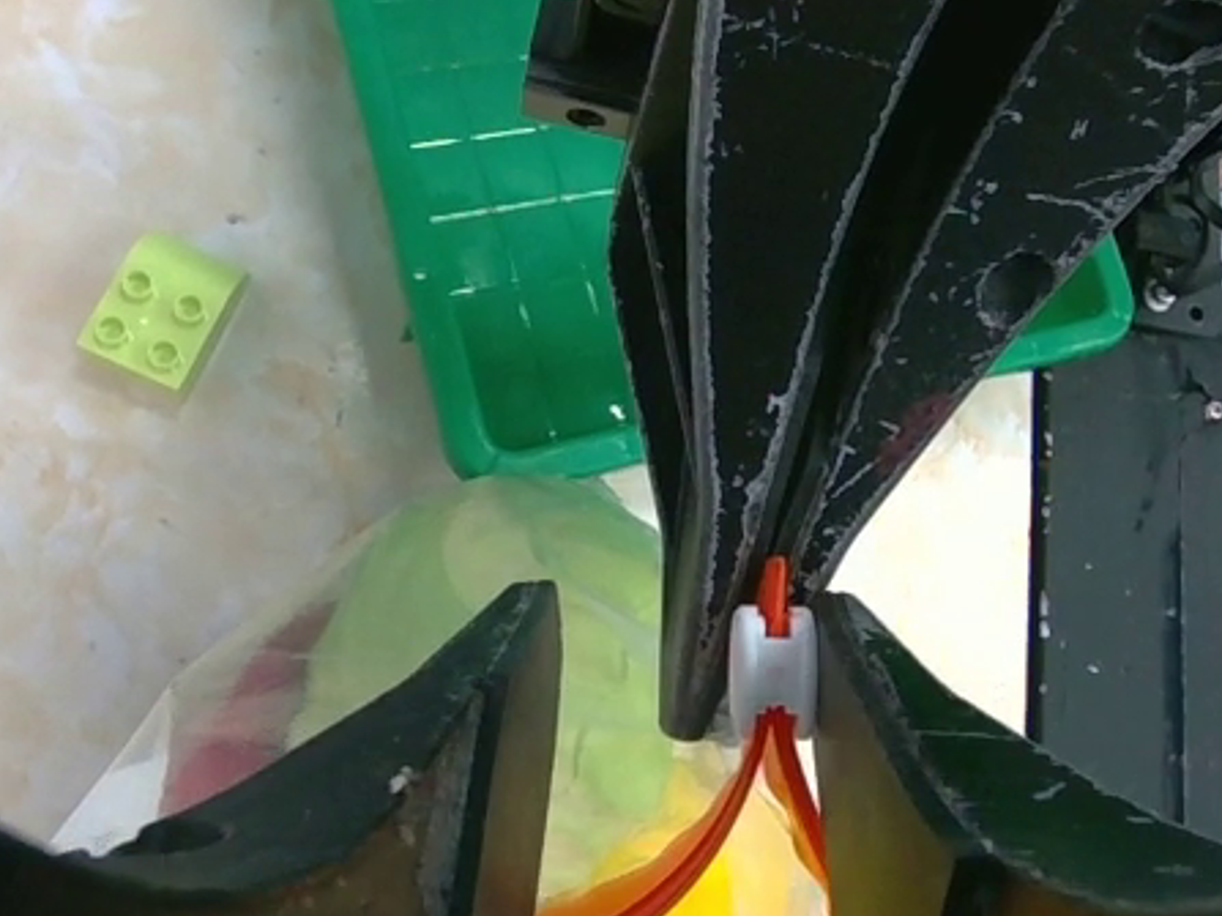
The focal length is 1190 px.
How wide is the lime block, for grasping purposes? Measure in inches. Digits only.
1.3
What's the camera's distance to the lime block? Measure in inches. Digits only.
13.9
